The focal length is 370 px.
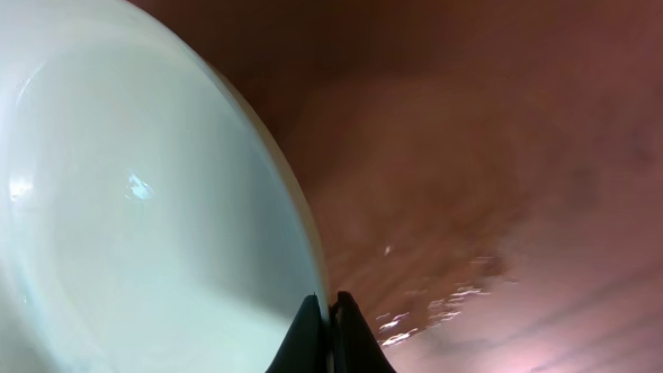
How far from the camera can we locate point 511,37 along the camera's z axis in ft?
0.687

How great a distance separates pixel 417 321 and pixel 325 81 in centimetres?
16.6

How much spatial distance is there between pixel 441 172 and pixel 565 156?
0.219ft

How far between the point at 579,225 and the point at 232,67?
0.787 feet

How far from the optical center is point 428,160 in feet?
0.742

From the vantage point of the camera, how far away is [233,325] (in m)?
0.100

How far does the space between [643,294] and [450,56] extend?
6.68 inches

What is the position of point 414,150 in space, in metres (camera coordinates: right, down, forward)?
(0.051, -0.022, 0.227)

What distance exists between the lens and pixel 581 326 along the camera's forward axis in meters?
0.213

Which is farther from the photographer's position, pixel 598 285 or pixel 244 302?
pixel 598 285

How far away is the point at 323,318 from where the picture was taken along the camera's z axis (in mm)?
80

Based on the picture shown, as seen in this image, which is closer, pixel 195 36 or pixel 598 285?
pixel 598 285

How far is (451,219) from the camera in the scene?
22.5cm

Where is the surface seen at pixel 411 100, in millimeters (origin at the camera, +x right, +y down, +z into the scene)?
(49, -52, 225)

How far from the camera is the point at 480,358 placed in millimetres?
229

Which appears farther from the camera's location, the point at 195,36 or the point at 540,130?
the point at 195,36

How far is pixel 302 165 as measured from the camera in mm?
247

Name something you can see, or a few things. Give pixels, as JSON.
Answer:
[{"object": "held plate", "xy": [164, 213]}]
